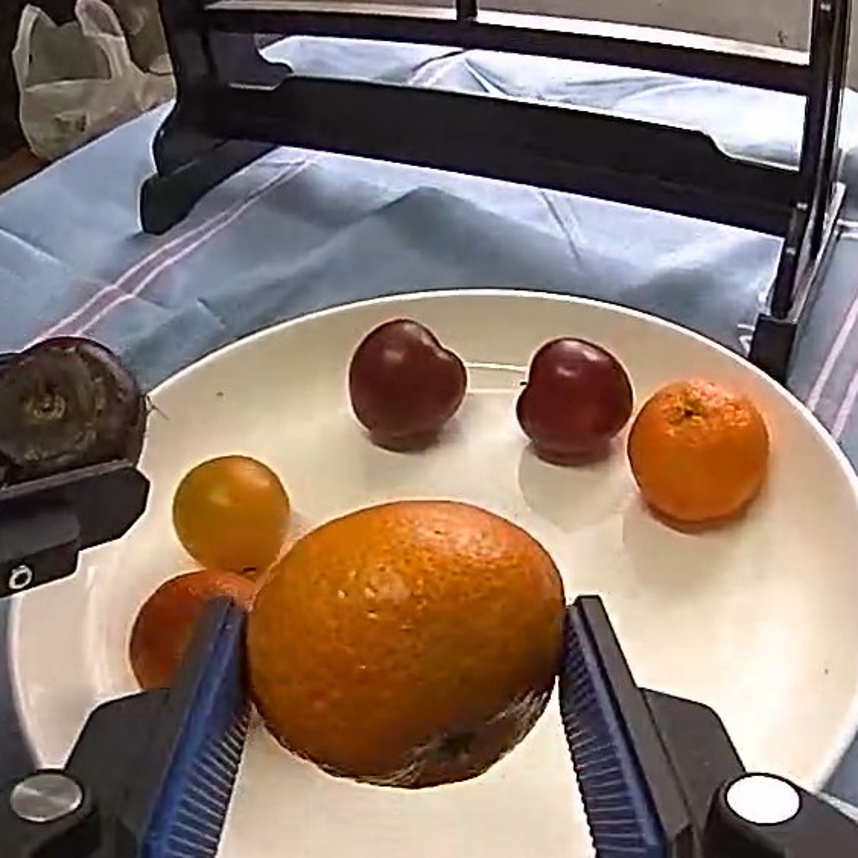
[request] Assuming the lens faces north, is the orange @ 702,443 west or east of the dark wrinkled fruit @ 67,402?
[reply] east
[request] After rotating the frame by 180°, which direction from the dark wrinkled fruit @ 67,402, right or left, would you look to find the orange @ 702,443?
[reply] left
